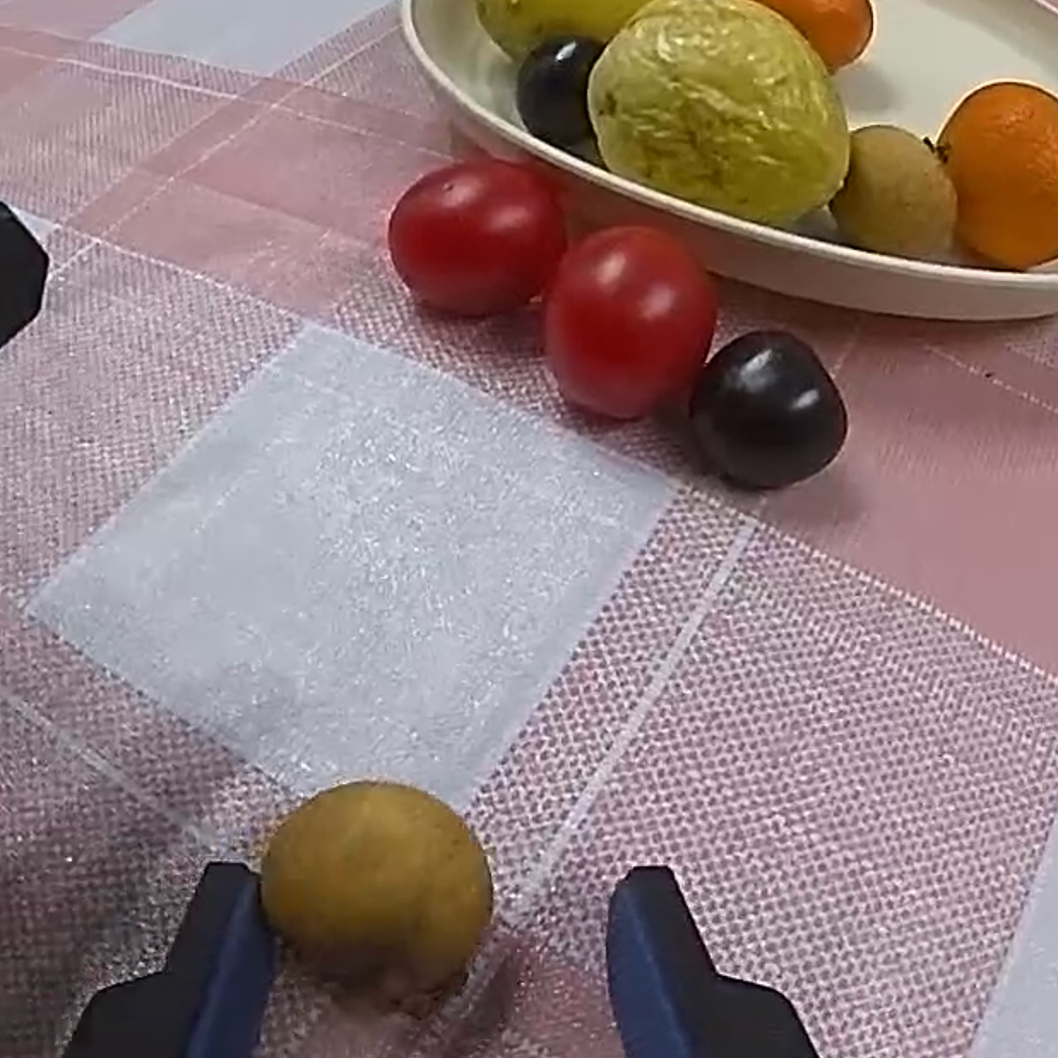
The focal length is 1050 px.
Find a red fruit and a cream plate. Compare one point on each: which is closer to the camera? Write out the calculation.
Red fruit: pixel (629, 312), depth ≈ 15.1 cm
Cream plate: pixel (952, 26), depth ≈ 24.0 cm
Comparison: 15.1 < 24.0
Closer to the camera: red fruit
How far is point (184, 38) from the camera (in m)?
0.258
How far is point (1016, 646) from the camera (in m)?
0.147
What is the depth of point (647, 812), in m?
0.136
